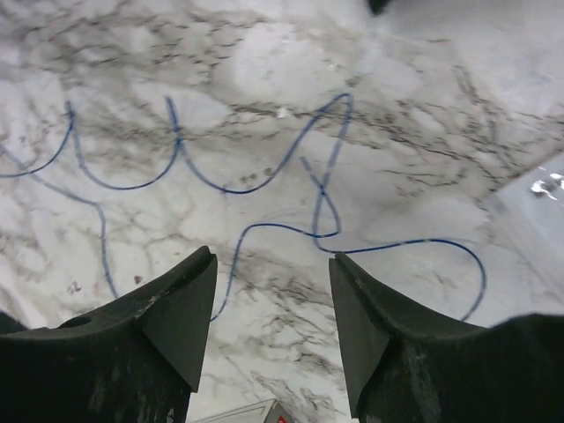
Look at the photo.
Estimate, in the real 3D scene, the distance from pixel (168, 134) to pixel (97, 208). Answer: Around 3.9 inches.
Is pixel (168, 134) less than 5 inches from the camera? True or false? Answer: False.
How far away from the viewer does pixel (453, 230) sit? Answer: Around 7.5 inches.
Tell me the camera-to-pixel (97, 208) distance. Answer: Around 11.1 inches.
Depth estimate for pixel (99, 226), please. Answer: Around 11.3 inches.
